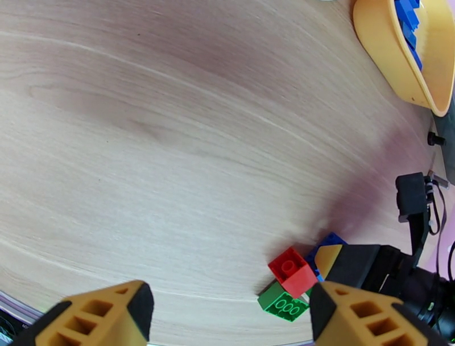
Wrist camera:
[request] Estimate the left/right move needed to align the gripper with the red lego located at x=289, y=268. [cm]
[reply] 5.7 right
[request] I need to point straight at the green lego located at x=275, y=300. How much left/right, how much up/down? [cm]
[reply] 4.6 right / 12.9 down
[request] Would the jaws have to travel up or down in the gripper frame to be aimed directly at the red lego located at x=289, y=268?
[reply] down
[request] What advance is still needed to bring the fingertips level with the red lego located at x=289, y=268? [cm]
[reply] 9.5
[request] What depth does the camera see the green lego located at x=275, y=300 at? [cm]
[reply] 22.0
